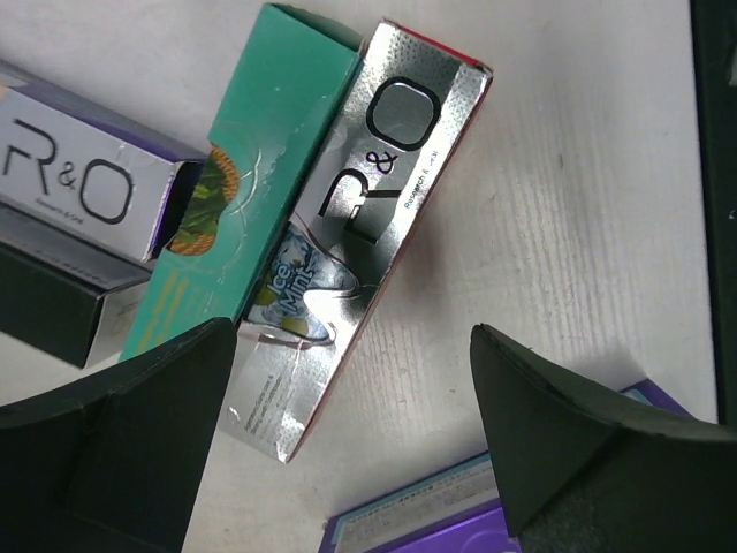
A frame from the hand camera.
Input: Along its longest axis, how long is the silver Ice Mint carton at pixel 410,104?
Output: 182 millimeters
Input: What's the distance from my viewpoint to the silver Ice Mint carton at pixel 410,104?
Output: 165 millimeters
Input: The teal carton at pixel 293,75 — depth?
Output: 164 millimeters
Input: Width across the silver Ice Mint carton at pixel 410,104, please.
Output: 44 millimeters
